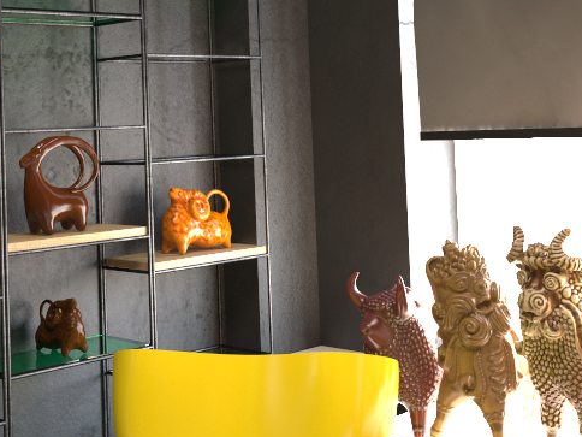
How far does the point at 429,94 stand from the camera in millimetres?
3522

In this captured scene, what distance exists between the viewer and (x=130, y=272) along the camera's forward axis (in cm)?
360

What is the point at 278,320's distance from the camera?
384cm

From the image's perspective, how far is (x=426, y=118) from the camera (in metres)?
3.55

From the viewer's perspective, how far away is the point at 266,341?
380 centimetres

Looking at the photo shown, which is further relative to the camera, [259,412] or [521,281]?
[521,281]

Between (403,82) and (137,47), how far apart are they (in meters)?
0.91

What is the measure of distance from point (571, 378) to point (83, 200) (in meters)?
1.51

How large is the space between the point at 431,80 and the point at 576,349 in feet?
4.12

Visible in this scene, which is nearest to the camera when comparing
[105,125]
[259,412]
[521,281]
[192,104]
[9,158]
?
[259,412]

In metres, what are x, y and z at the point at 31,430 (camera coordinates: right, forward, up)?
(-0.79, 3.38, -0.63)

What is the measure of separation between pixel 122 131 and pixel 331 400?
5.16ft

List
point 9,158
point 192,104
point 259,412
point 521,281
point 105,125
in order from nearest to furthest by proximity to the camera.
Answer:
point 259,412 → point 521,281 → point 9,158 → point 105,125 → point 192,104

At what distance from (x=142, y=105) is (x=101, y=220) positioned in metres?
0.42

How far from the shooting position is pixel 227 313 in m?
3.90

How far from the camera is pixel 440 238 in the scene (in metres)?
3.77

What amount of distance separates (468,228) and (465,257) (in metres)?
1.10

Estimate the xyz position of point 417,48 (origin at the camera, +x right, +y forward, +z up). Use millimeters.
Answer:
(427, 3531, 567)

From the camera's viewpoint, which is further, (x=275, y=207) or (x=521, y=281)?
(x=275, y=207)

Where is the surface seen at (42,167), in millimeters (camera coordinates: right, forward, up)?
(-775, 3349, 159)

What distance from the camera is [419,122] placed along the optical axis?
3.67 metres

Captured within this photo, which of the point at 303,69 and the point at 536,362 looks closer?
the point at 536,362

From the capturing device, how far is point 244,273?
3.81 metres
